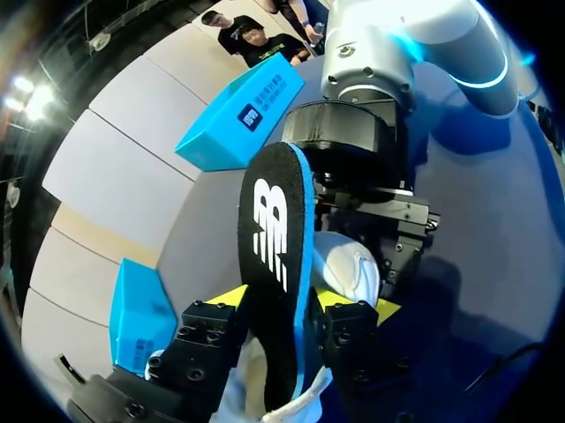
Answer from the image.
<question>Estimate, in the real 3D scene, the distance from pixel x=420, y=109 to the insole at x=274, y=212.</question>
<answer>Best guess: 313mm.</answer>
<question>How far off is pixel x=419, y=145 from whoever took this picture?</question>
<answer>191mm.</answer>
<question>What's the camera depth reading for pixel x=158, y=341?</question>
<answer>Close to 302mm.</answer>
